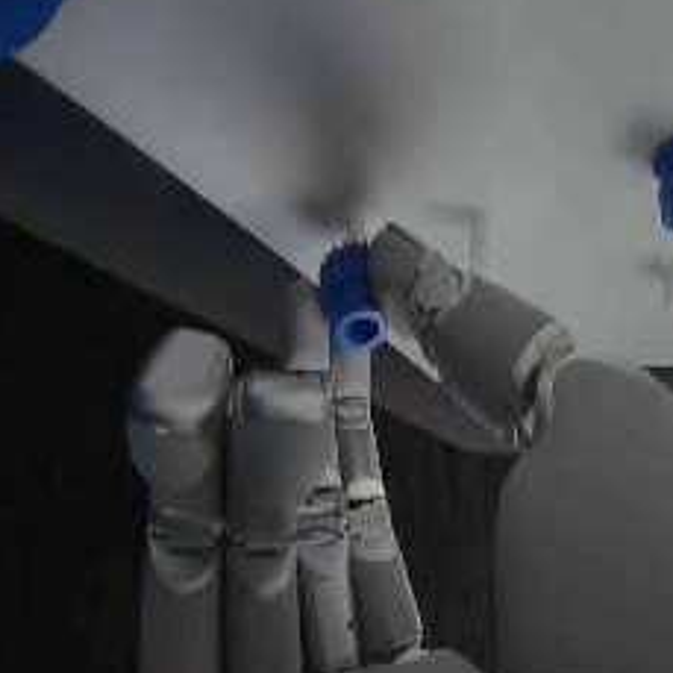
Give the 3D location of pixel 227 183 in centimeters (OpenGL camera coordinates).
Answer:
(-3.5, 3.9, -12.4)

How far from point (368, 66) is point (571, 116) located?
47 mm

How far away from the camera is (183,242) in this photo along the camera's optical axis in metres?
0.168

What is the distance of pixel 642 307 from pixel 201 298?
218 millimetres

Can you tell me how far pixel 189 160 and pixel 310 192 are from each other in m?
0.038

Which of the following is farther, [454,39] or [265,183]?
[265,183]

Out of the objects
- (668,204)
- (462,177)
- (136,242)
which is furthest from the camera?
(136,242)

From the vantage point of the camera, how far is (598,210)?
0.332 ft

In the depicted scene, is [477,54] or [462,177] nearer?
[477,54]

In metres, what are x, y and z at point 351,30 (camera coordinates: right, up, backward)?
(0.001, 0.051, -0.076)

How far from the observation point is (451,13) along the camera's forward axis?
2.68 inches

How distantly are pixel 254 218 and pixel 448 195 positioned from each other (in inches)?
2.57

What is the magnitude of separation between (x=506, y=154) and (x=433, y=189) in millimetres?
24

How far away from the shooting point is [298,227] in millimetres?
140

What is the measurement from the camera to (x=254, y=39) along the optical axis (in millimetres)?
81

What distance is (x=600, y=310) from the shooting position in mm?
151

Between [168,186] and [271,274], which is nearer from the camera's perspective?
[168,186]

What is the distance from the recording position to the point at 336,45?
80 millimetres

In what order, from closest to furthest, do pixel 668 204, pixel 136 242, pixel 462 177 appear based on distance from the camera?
1. pixel 668 204
2. pixel 462 177
3. pixel 136 242

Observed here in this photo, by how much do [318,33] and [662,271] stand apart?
0.131 meters

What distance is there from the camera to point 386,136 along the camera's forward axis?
0.099 metres

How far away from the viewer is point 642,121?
0.235ft

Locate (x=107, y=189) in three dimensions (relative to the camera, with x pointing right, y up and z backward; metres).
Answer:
(-0.085, 0.045, -0.136)
